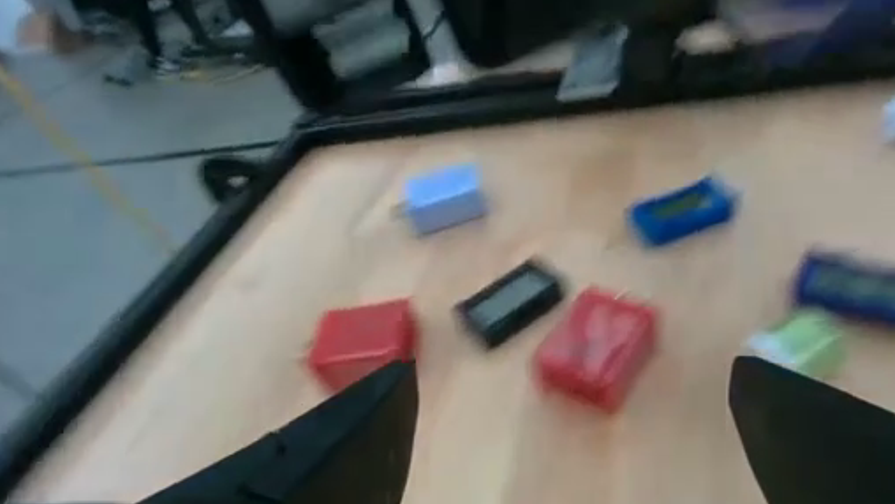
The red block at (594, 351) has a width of 5 centimetres.
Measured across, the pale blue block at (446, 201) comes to 6 centimetres.
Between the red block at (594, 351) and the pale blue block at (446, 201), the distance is 20 centimetres.
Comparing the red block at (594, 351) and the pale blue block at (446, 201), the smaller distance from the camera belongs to the red block.
